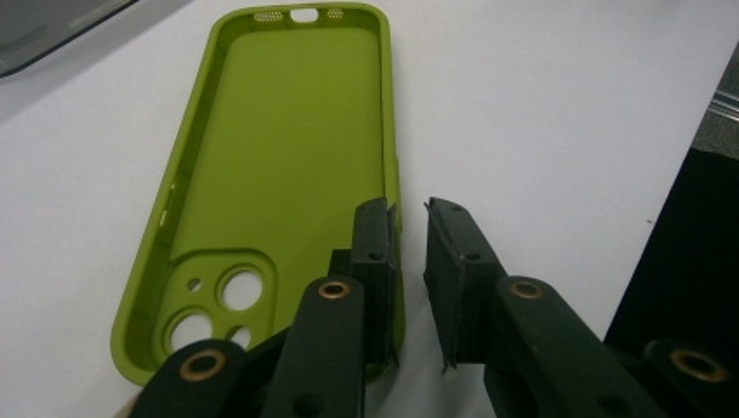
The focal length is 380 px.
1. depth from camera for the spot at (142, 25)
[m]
It's 0.185 metres away.
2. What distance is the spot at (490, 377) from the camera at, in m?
0.074 metres, roughly.
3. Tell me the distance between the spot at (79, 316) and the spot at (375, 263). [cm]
That's roughly 10.2 centimetres.
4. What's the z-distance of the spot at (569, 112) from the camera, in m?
About 0.148 metres.
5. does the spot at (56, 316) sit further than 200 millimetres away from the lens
no
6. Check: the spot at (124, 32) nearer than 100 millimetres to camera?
no
